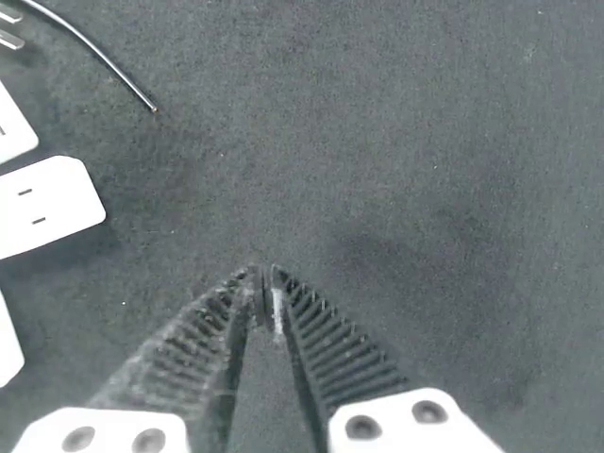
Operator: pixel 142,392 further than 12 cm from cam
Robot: no
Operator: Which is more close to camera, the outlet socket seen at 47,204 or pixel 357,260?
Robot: the outlet socket seen at 47,204
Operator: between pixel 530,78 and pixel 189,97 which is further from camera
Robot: pixel 530,78
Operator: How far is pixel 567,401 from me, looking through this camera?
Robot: 25.7 cm
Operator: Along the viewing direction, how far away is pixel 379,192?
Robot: 22.4 cm
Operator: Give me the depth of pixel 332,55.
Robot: 21.6 cm
